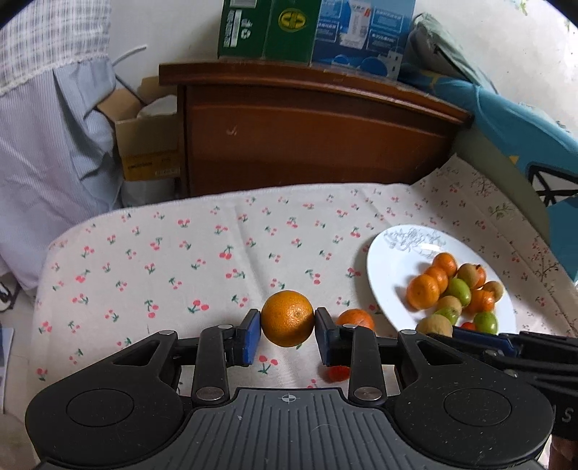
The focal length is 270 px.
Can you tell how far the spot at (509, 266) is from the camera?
Somewhere near 0.31 m.
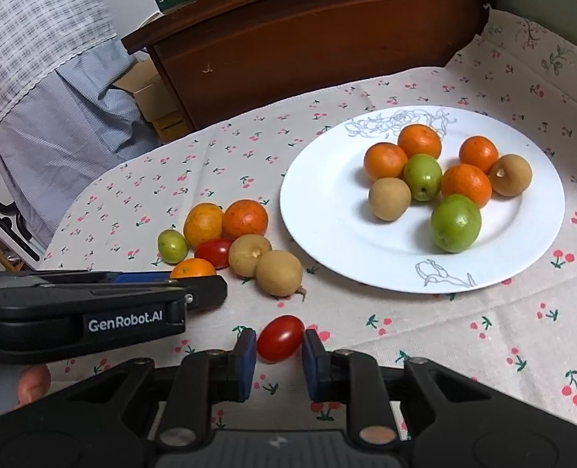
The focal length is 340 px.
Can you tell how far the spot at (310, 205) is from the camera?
Somewhere near 0.24 m.
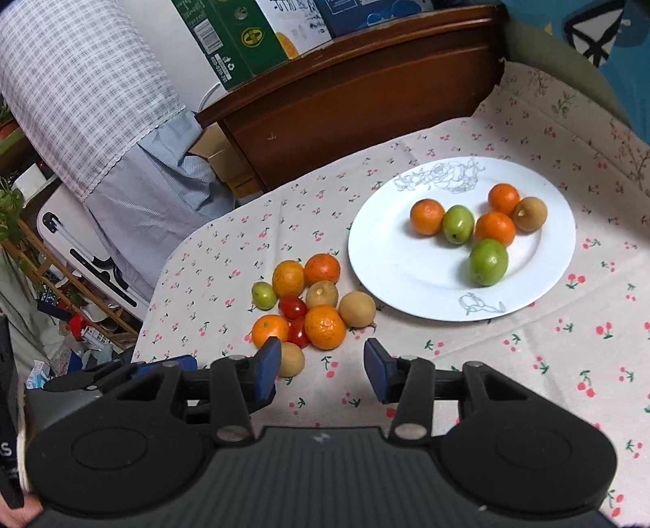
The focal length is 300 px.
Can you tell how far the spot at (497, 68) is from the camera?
Somewhere near 0.31 m.
